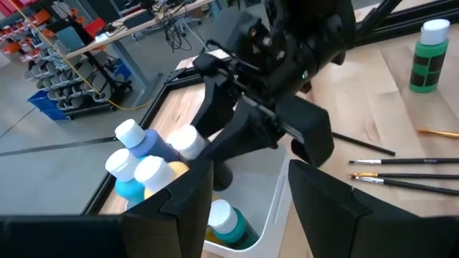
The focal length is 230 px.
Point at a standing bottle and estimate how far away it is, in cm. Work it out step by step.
Pixel: (429, 48)
Edge pixels: (419, 92), (438, 19)
Span in the image = sqrt((438 - 419)**2 + (92 - 19)**2) = 75 px
True span ~ 10.1 cm
Depth = focal length * true span / span in the image = 230 * 10.1 / 75 = 31.0 cm
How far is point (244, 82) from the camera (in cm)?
23.3
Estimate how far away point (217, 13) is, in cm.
205.8
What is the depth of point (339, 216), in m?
0.07
